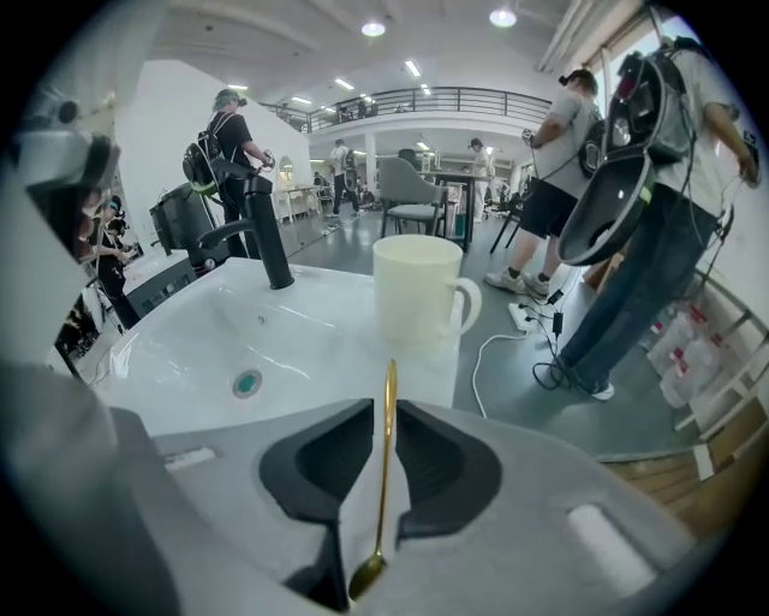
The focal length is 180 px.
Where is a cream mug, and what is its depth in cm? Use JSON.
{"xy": [417, 279], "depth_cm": 13.8}
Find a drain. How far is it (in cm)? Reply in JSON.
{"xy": [246, 384], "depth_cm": 25.3}
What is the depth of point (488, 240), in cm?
234.3
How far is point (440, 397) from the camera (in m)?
0.15
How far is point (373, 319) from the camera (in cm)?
22.2
